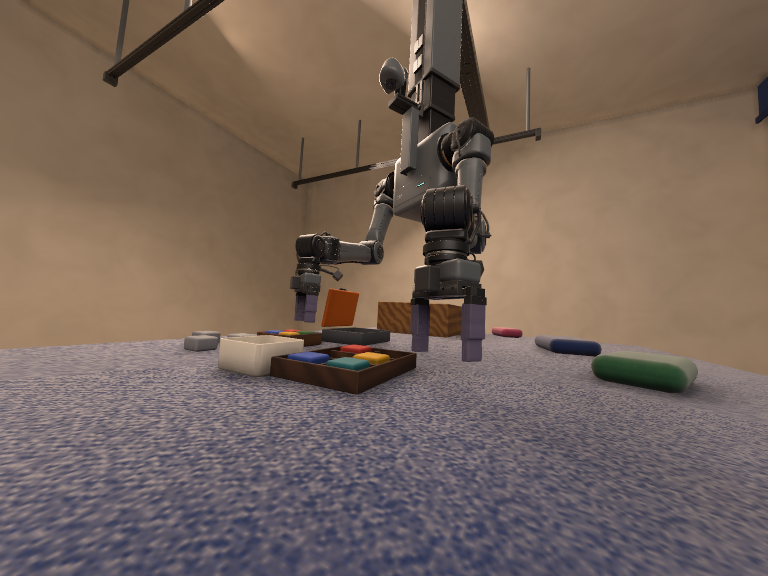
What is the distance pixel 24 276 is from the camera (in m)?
2.17

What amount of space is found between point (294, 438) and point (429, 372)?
1.080ft

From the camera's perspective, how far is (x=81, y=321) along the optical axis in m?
2.45

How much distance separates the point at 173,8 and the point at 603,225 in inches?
170.84

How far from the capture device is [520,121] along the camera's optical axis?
3.17m

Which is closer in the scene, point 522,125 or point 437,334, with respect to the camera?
point 437,334

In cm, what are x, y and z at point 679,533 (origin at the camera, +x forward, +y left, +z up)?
(14.8, -15.8, -13.1)

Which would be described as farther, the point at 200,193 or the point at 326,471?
the point at 200,193

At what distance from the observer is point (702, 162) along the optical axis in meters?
2.68

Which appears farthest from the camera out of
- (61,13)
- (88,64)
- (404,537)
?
(88,64)

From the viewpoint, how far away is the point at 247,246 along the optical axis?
3.91 meters

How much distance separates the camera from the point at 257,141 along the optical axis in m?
3.84

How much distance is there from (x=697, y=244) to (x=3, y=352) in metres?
4.28

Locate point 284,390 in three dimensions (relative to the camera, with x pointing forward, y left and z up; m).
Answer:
(0.360, 0.129, -0.133)

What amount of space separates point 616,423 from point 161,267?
3.79m

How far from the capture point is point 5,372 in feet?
1.22

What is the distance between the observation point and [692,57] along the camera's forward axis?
7.587 ft

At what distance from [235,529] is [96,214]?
3.59m

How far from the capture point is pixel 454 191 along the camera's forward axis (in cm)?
39.8

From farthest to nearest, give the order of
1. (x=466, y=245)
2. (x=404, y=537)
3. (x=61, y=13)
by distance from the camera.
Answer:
(x=61, y=13)
(x=466, y=245)
(x=404, y=537)

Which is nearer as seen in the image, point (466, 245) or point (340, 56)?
point (466, 245)

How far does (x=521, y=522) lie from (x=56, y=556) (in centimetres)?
21.4

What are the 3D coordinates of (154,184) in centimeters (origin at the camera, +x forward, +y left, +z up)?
(292.4, 241.8, 109.1)
